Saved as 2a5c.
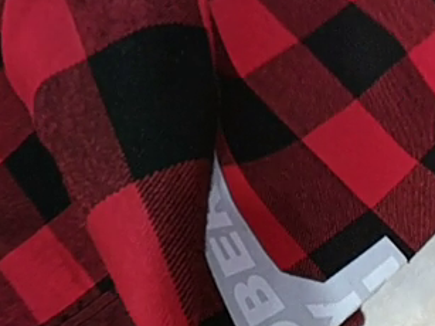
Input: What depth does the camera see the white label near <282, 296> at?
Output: ~7.3 in
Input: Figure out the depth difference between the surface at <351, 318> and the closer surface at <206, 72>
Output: ~2.3 in
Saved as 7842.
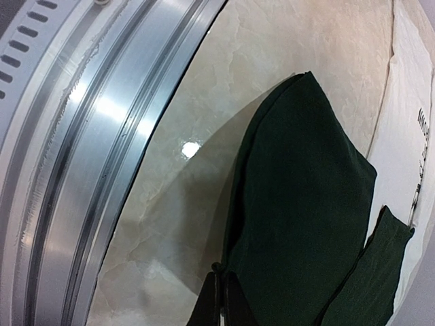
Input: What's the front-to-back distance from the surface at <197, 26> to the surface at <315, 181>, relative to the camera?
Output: ~1.7 in
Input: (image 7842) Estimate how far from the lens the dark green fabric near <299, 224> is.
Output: ~7.2 in
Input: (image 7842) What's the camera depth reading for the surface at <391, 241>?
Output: ~10.6 in
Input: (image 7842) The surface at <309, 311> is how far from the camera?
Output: ~8.4 in
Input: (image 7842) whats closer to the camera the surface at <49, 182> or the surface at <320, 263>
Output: the surface at <49, 182>
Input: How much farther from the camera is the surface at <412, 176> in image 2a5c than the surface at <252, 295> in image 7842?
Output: 1.2 in
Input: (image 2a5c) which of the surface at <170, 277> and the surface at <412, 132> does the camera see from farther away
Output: the surface at <412, 132>
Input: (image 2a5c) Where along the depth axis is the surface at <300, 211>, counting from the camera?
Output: ~8.0 in
